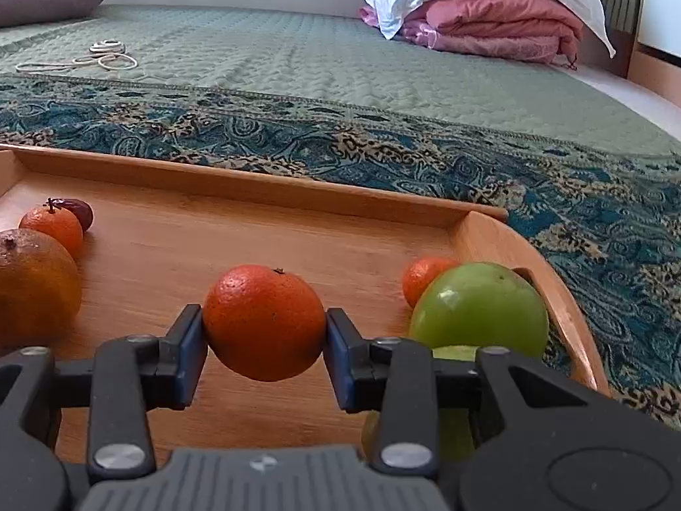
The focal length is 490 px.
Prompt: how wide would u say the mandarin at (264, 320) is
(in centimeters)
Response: around 3.3 cm

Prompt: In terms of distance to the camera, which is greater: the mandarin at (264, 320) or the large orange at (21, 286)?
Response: the large orange

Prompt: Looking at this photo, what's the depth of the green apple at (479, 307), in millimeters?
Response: around 164 mm

